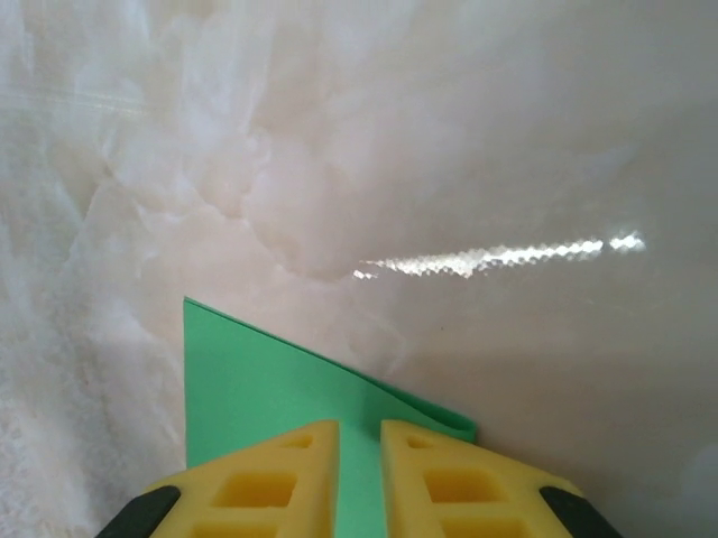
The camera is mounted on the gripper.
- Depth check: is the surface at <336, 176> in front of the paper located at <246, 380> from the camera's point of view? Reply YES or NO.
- YES.
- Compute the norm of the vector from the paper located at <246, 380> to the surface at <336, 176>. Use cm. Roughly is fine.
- 6 centimetres.
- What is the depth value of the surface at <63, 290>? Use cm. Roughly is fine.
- 19 centimetres.
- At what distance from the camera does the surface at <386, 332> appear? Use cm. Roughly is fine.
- 9 centimetres.
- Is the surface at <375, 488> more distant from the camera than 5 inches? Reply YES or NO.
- NO.
